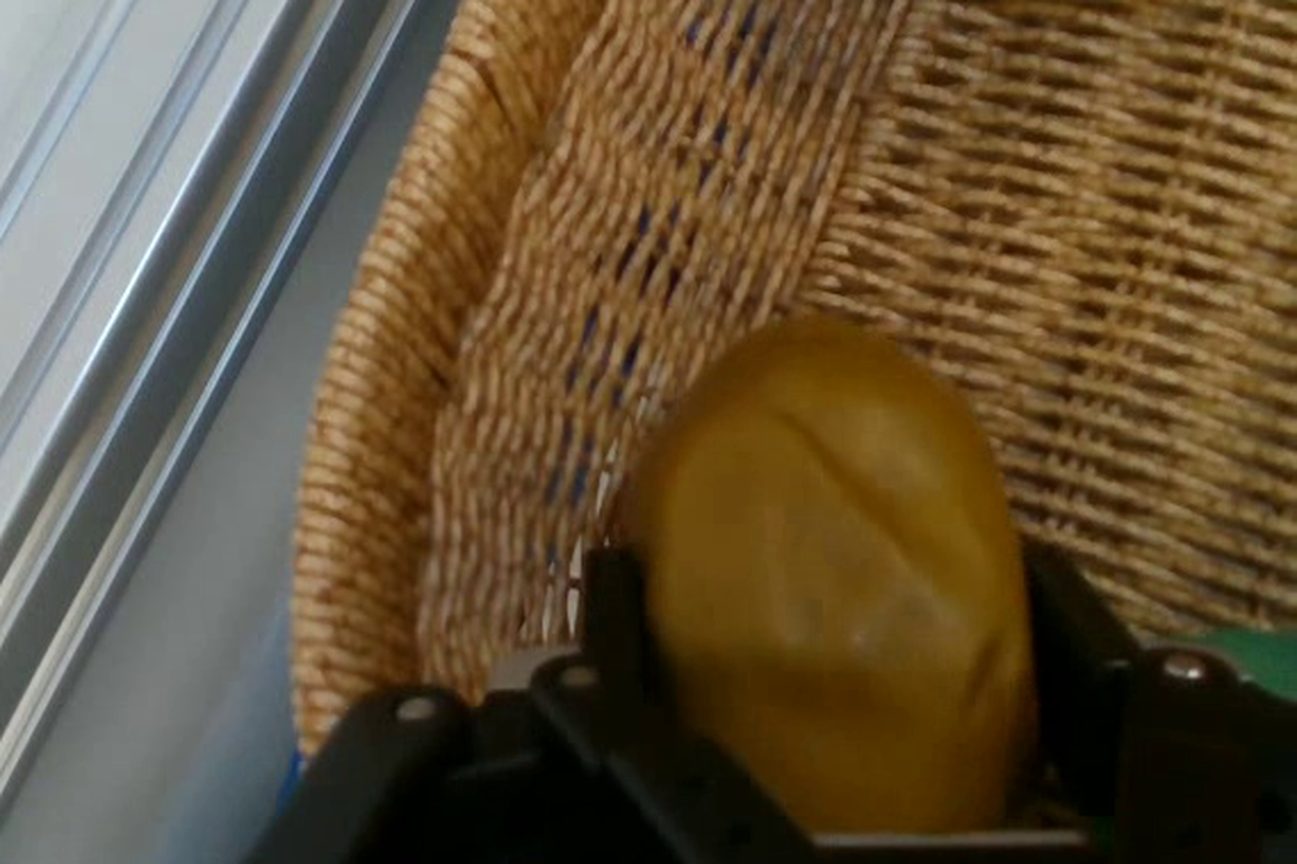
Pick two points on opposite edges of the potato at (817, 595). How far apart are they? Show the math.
True size ≈ 4.4 cm
Edges: (659, 646), (1018, 532)
Apparent size = sqrt((1018 - 659)^2 + (646 - 532)^2) = 377 px
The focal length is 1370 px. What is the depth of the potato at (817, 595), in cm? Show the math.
Distance = focal length * true size / apparent size = 1370 * 4.4 / 377 = 16.0 cm
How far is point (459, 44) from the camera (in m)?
0.193
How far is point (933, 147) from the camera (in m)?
0.241
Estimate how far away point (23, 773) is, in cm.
31.9
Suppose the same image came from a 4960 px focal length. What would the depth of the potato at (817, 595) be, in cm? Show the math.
Distance = focal length * true size / apparent size = 4960 * 4.4 / 377 = 57.9 cm
